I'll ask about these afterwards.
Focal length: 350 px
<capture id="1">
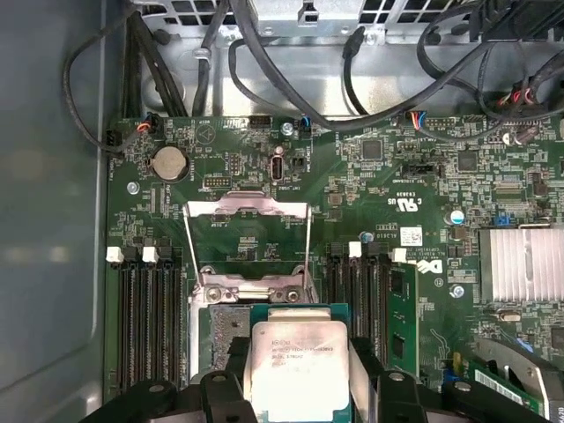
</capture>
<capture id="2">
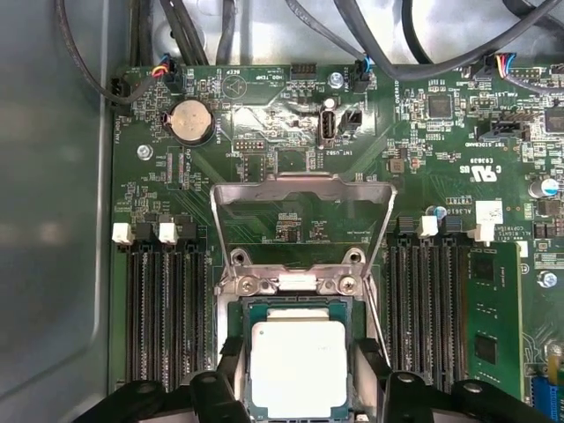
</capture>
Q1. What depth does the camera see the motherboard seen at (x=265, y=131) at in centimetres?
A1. roughly 17.2 cm

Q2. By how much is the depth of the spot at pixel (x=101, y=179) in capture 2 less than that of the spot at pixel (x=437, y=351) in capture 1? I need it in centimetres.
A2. 3.9 cm

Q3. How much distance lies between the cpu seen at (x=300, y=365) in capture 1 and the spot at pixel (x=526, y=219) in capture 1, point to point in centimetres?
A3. roughly 16.3 cm

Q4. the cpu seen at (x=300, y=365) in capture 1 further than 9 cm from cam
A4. yes

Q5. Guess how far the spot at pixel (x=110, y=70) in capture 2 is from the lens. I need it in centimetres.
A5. roughly 17.1 cm

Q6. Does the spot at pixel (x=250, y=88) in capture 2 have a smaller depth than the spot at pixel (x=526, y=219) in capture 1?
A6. yes

